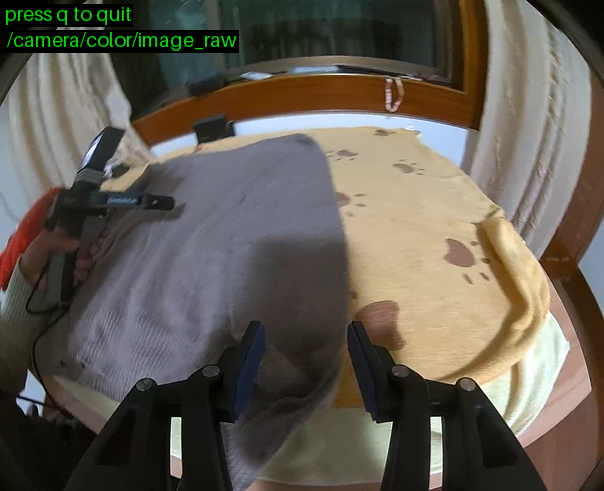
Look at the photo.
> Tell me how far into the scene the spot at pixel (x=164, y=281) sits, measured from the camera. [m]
0.198 meters
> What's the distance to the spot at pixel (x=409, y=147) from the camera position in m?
0.430 meters
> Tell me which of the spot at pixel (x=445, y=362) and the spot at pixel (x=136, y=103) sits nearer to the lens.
The spot at pixel (x=445, y=362)
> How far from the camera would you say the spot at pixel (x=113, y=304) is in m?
0.179 meters
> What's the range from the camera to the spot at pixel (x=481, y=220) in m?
0.237 meters
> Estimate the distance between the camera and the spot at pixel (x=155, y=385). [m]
0.062 meters
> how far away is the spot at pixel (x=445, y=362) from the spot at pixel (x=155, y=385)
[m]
0.166 meters
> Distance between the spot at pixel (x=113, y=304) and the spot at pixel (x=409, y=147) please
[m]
0.582 meters
